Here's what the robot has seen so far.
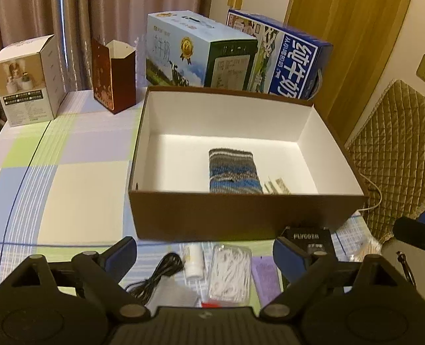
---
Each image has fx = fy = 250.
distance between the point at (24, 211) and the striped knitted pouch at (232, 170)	0.382 m
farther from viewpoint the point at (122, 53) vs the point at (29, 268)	The point at (122, 53)
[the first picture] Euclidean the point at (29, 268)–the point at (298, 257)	0.118 m
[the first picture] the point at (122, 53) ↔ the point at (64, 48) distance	0.987 m
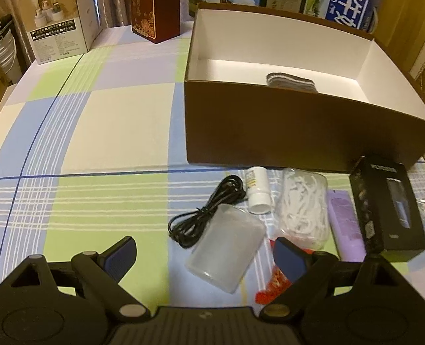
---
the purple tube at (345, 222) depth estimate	0.243 m
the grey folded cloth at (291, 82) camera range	0.372 m
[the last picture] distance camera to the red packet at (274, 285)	0.201 m
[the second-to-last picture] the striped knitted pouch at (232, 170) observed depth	0.436 m
